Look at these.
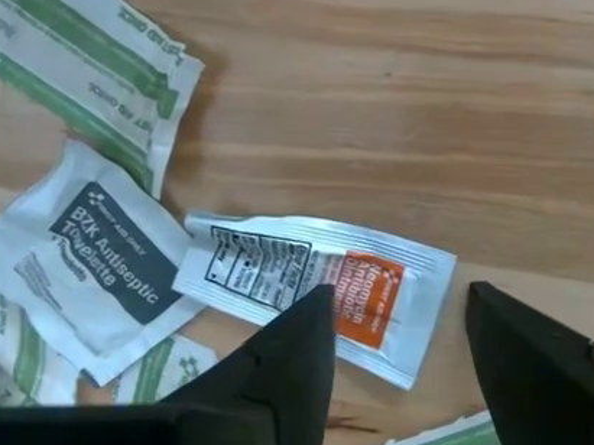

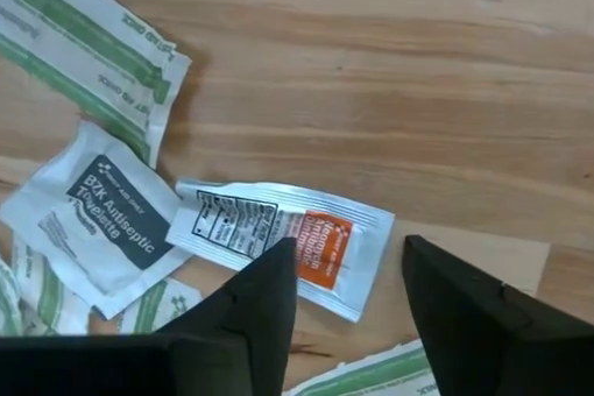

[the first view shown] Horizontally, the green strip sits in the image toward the left.
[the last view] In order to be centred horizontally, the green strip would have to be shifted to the right.
